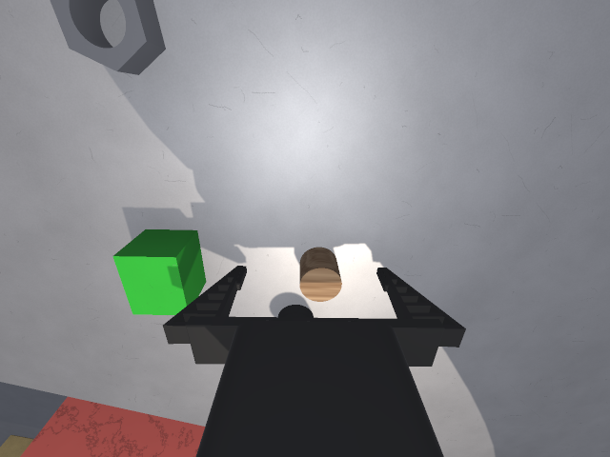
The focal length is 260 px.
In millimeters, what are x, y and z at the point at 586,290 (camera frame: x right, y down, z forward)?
(204, 45, 187)

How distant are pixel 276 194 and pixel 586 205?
0.188 m

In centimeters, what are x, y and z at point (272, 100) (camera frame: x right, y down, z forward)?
(-1.7, -6.4, 13.0)

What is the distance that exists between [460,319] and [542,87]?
15.6 cm

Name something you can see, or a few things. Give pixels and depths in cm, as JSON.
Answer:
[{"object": "nut", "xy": [91, 35], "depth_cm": 10.9}, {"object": "cylinder", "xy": [319, 274], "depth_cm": 14.9}, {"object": "block", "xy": [161, 270], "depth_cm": 13.6}]

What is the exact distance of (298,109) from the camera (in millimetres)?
132

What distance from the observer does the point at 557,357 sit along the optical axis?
21.9 centimetres

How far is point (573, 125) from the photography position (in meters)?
0.137

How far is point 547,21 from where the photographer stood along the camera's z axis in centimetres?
11.8

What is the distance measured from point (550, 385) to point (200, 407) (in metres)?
0.322

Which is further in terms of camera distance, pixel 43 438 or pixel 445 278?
pixel 43 438

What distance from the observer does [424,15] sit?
116mm

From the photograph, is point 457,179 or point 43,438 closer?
point 457,179

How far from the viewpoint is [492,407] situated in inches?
9.83

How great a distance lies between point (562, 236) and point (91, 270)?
31.1 cm

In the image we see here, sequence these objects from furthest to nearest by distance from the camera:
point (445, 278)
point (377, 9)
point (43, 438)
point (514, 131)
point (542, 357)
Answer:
point (43, 438), point (542, 357), point (445, 278), point (514, 131), point (377, 9)

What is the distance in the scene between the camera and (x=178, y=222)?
15.9cm

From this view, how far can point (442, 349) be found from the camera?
0.213 meters
